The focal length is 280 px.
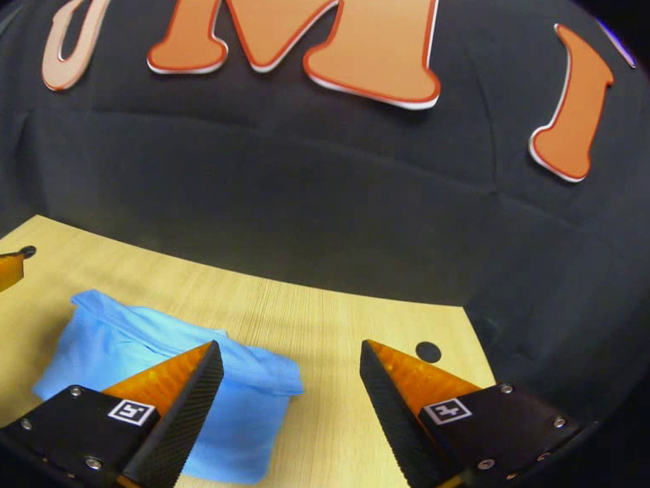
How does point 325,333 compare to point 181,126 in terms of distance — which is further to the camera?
point 325,333

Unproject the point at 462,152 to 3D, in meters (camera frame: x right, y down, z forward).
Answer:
(0.171, -0.121, 0.282)

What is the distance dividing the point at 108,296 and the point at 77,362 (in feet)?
0.438

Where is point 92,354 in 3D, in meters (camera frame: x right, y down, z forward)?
(-0.284, 0.168, 0.220)

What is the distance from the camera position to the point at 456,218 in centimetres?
35.1

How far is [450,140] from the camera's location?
27.4 centimetres

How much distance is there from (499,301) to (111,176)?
2.546 feet

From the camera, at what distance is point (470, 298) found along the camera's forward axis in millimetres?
484

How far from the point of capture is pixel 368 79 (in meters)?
0.234

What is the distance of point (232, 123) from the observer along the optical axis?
279 millimetres

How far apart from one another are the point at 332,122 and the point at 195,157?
0.186 m

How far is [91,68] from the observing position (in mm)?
203

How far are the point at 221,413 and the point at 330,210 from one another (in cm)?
31.8

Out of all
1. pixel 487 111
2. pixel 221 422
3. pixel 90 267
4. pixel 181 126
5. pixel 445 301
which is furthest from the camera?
pixel 445 301

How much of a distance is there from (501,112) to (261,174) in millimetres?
321

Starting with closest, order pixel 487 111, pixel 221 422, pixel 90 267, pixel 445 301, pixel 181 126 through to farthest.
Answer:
pixel 221 422 < pixel 487 111 < pixel 181 126 < pixel 90 267 < pixel 445 301

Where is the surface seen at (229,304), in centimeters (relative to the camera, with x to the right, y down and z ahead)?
(-14.6, 10.9, 39.3)

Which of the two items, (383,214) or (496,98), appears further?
(383,214)

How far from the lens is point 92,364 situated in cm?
21.0

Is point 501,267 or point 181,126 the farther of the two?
point 501,267

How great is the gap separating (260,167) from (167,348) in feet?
0.958

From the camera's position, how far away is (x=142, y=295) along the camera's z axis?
35.0cm

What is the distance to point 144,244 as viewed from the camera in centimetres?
43.1
